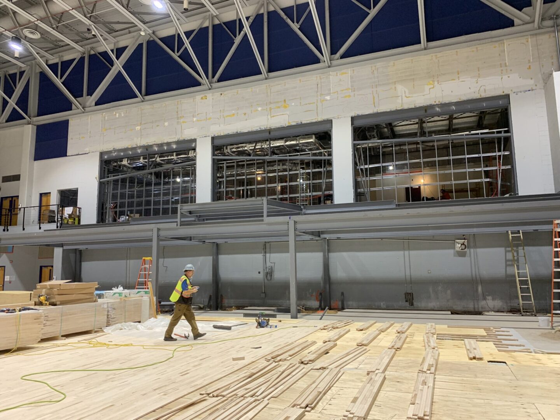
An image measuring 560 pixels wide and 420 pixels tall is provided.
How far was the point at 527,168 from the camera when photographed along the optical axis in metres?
13.4

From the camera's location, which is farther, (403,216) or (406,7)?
(406,7)

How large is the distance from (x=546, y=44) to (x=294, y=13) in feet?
31.5

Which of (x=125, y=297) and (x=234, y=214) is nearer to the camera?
(x=125, y=297)

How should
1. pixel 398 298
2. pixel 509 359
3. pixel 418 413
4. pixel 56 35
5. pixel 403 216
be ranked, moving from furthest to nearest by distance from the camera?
1. pixel 56 35
2. pixel 398 298
3. pixel 403 216
4. pixel 509 359
5. pixel 418 413

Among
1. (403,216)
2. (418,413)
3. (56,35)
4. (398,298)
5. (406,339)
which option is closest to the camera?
(418,413)

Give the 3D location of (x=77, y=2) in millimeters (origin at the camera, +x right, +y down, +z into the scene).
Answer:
(-8991, -9181, 17969)

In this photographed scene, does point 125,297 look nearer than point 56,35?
Yes

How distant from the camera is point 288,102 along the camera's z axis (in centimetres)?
1692

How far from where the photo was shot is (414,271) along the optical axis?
14.7m

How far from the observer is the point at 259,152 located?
800 inches

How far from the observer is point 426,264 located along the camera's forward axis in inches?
573

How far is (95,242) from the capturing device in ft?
58.1

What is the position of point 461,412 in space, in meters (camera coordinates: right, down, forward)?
(1.96, 2.18, 4.37)

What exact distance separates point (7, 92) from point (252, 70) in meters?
15.6

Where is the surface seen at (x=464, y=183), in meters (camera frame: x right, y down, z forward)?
(9.65, -1.39, 21.16)

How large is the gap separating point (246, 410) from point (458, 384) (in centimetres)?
290

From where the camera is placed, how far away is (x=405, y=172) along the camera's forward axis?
20.9 metres

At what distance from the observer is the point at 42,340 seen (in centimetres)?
950

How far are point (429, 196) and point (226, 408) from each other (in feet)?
63.1

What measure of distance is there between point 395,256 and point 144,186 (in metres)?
12.3

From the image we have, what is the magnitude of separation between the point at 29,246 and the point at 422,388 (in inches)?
918

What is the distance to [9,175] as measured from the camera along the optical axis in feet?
73.0
